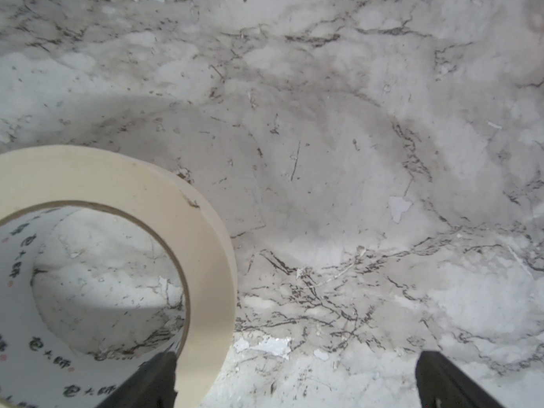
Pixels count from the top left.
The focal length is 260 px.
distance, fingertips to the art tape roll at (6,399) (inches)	4.1
